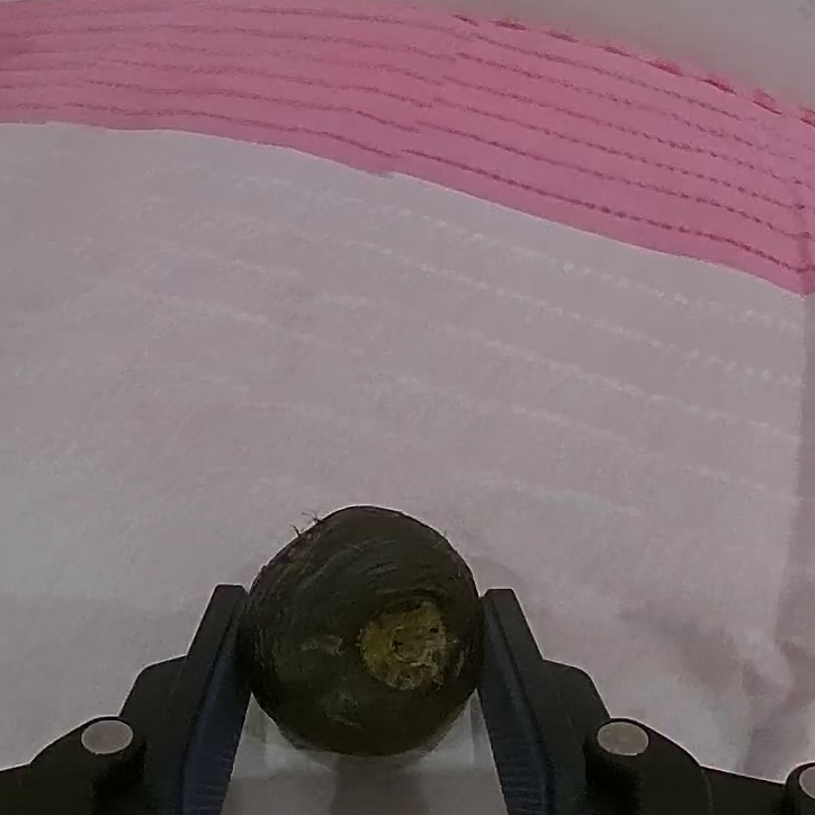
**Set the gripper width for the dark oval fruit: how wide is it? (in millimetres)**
about 38 millimeters

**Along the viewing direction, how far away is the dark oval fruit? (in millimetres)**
about 103 millimeters

